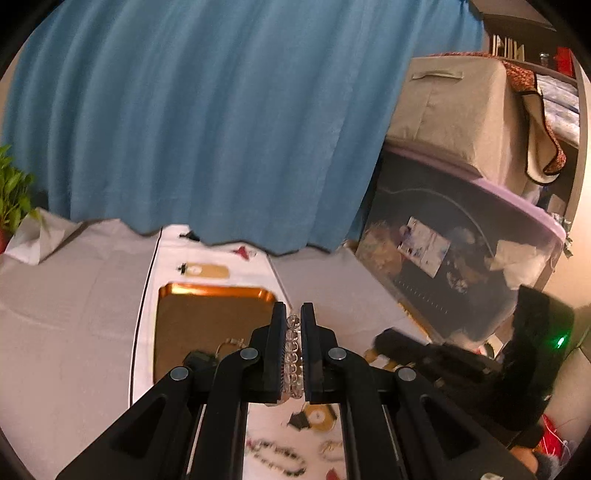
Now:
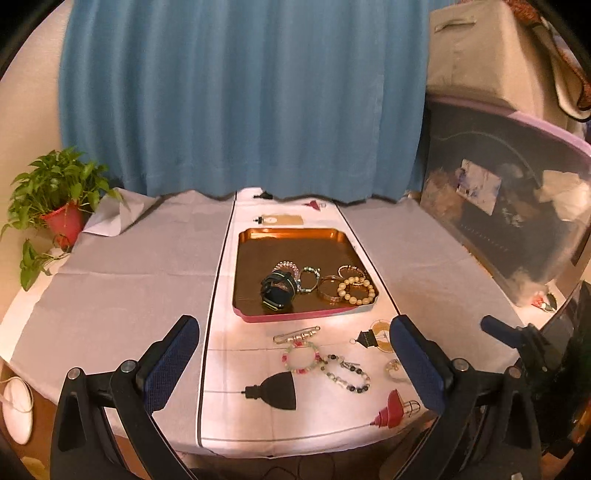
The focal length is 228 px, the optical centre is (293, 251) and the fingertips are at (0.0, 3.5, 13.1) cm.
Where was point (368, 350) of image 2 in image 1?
[301, 433]
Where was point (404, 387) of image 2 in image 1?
[341, 466]
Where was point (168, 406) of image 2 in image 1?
out of view
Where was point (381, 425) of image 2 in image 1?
out of view
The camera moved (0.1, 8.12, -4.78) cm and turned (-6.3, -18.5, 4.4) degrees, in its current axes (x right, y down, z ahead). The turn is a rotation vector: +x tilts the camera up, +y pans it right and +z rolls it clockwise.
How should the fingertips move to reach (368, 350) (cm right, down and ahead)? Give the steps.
In image 1: (301, 433)
Lens distortion: too large to triangulate
Depth ~ 30.6 cm
Right of the camera ~ 11.2 cm
Down from the camera ~ 15.0 cm
Offset = (right, down, depth) - fingertips = (11.2, 15.0, 30.6) - (0.0, 3.5, 13.1) = (11.2, 11.5, 17.5) cm
Would closing now pinch that exact spot? no
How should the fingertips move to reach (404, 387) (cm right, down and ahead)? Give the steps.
In image 1: (341, 466)
Lens distortion: too large to triangulate
Depth ~ 25.1 cm
Right of the camera ~ 15.6 cm
Down from the camera ~ 19.3 cm
Offset = (right, down, depth) - fingertips = (15.6, 19.3, 25.1) - (0.0, 3.5, 13.1) = (15.6, 15.8, 12.0) cm
Would closing now pinch that exact spot? no
